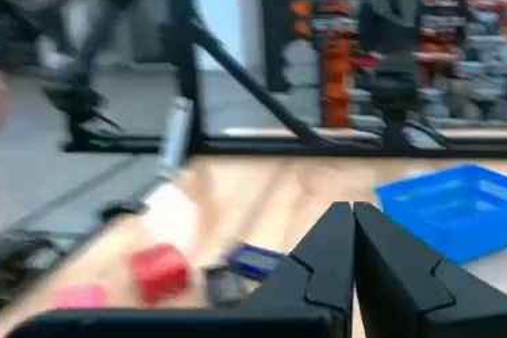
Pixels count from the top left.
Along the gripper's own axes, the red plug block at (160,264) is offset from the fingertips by 5.8 in to the left, 7.5 in down and 9.6 in forward.
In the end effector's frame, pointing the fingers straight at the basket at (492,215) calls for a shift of 6.6 in to the right and 6.2 in down.
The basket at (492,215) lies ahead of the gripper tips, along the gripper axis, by 10.8 in.
